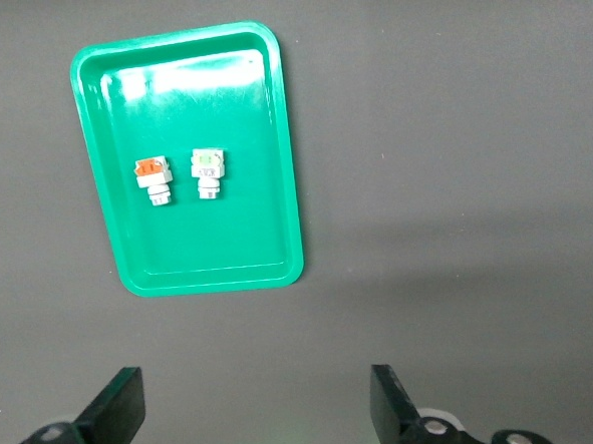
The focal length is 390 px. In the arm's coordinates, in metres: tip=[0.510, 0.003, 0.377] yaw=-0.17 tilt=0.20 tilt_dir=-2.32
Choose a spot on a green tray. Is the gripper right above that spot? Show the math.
Green tray: at (170, 94)
Spot straight below the gripper: (305, 219)
Gap right in the image ≈ -0.176 m
Gap up in the image ≈ 0.167 m
Image right, in the arm's axes = (cos(yaw), sin(yaw)) = (cos(-0.17), sin(-0.17)) = (0.986, -0.169)
Image up, in the arm's axes = (-sin(yaw), cos(yaw)) = (0.169, 0.986)
Move = gap right * image right + gap up * image up = -0.176 * (0.986, -0.169) + 0.167 * (0.169, 0.986) = (-0.145, 0.194) m
New position = tip + move = (0.510, 0.003) + (-0.145, 0.194) = (0.365, 0.197) m
Length of the move = sqrt((-0.145)^2 + 0.194^2) = 0.242 m
Lined up (within 0.02 m)? 0.242 >= 0.02, so no
